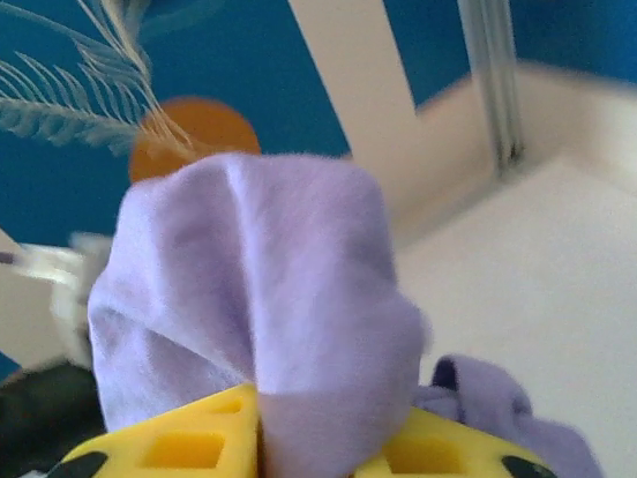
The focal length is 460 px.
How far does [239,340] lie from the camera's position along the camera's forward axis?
88 mm

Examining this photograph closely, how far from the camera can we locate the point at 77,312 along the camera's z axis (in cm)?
24.7

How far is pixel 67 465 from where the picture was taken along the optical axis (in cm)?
5.9

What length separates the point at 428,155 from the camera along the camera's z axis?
2.260ft

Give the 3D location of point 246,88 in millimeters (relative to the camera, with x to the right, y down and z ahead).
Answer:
(-85, -176, 528)

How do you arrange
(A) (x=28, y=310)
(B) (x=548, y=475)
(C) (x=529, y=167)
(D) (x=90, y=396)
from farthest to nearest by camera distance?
1. (C) (x=529, y=167)
2. (A) (x=28, y=310)
3. (D) (x=90, y=396)
4. (B) (x=548, y=475)

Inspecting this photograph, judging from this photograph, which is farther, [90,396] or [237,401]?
[90,396]

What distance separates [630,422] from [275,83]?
490 mm

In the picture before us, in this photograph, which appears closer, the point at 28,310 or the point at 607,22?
the point at 607,22

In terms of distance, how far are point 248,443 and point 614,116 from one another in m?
0.61

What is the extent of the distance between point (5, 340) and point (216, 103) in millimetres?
401

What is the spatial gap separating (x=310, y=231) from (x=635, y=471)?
433 mm

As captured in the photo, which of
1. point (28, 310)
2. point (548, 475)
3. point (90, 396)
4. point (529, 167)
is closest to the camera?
point (548, 475)

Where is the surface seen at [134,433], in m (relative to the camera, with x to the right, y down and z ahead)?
(-0.028, 0.030, 0.068)

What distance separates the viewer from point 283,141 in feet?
1.91

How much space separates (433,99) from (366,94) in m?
0.11

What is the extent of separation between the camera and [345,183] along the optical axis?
0.276 feet

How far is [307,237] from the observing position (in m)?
0.08

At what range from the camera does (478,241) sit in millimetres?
604

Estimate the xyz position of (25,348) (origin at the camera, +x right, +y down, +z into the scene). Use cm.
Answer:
(-38.2, 14.2, 56.9)

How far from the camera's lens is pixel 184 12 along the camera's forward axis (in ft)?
1.52

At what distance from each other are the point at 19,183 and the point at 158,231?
0.48m
